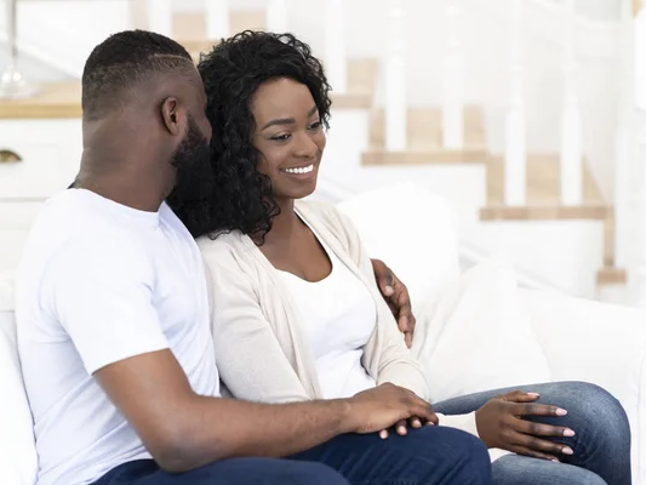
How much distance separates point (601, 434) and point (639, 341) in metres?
0.57

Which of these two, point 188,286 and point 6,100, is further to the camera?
point 6,100

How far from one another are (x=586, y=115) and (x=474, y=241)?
1190 mm

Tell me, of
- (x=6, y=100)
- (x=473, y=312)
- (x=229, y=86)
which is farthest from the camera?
(x=6, y=100)

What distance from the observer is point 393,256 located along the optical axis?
439 cm

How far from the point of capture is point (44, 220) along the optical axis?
9.09 ft

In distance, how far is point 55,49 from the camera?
604 cm

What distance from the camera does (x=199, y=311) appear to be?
2984mm

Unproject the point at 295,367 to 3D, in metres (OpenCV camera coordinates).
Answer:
(-0.04, 0.19, 3.32)

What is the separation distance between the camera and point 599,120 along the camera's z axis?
696 centimetres

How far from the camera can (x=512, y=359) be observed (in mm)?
3992

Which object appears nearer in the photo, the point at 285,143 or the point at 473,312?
the point at 285,143

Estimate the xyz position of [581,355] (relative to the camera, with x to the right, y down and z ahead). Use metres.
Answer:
(0.48, 0.21, 4.06)

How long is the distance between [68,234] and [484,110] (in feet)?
14.7

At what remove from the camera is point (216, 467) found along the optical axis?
2.67m

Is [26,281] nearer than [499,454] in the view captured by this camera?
Yes

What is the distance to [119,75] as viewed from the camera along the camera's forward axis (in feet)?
9.40

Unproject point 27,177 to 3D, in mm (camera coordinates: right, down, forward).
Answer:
(-754, -165, 5563)

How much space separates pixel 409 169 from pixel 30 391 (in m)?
3.03

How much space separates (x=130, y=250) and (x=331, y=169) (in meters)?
3.17

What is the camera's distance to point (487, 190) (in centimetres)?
612

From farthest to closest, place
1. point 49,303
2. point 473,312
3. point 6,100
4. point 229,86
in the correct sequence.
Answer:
point 6,100 > point 473,312 > point 229,86 > point 49,303

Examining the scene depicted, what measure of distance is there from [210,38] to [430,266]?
5.75 feet
